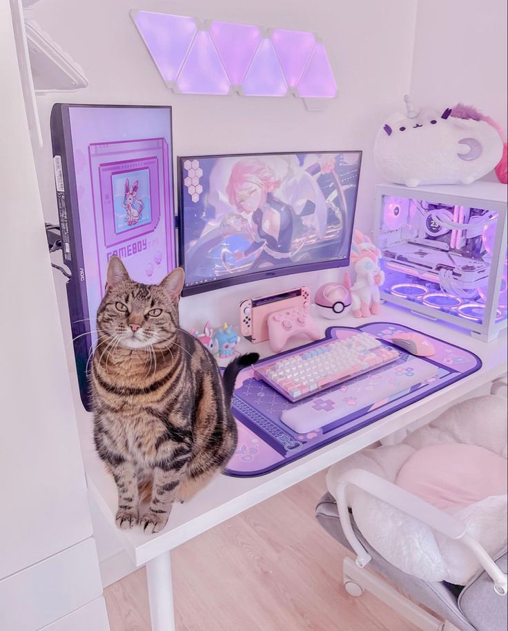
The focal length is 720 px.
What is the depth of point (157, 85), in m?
1.51
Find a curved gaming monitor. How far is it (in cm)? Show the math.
Position in the image: (264, 215)
Opposite edges: (179, 235), (356, 194)
Apparent span = sqrt((356 - 179)**2 + (235 - 194)**2) = 182 px
Physical span ~ 42.4 cm
Depth = focal length * physical span / apparent span = 720 * 42.4 / 182 = 167.7 cm
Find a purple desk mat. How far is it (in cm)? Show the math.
Position in the image: (290, 444)
Opposite edges: (224, 471), (469, 351)
Apparent span = sqrt((469 - 224)**2 + (471 - 351)**2) = 273 px
Physical span ~ 56.5 cm
Depth = focal length * physical span / apparent span = 720 * 56.5 / 273 = 149.0 cm
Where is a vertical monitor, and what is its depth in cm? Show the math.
Position in the image: (111, 203)
Opposite edges: (86, 406), (119, 105)
Apparent span = sqrt((119 - 86)**2 + (406 - 105)**2) = 303 px
Physical span ~ 53.4 cm
Depth = focal length * physical span / apparent span = 720 * 53.4 / 303 = 126.9 cm
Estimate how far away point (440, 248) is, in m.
1.79
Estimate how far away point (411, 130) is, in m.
1.76
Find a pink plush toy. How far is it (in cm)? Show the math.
Position in the image: (366, 276)
Opposite edges: (363, 234), (367, 317)
Apparent span = sqrt((367 - 363)**2 + (317 - 234)**2) = 83 px
Physical span ~ 22.0 cm
Depth = focal length * physical span / apparent span = 720 * 22.0 / 83 = 190.8 cm
